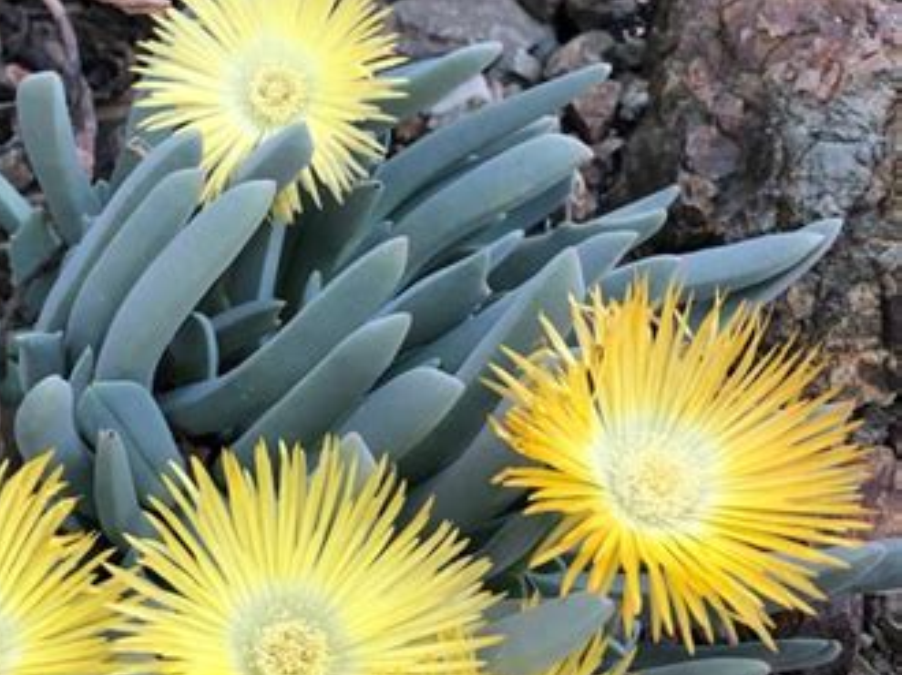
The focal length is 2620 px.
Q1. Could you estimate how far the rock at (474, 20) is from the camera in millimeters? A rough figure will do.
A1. about 514mm

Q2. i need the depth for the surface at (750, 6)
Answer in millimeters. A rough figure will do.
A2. about 482mm

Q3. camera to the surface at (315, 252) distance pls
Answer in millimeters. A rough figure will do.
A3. about 427mm

